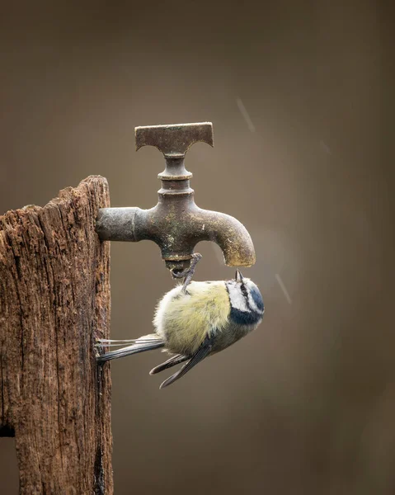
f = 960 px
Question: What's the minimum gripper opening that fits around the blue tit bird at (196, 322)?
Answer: The blue tit bird at (196, 322) is approximately 5.1 cm in width.

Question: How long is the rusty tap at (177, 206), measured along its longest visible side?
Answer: Along its longest axis, the rusty tap at (177, 206) measures 10.0 cm.

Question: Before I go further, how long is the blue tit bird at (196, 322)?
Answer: Judging from the image, the blue tit bird at (196, 322) is about 11.7 cm long.

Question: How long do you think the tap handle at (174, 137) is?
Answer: The true length of the tap handle at (174, 137), not its pixel size, is 4.6 cm.

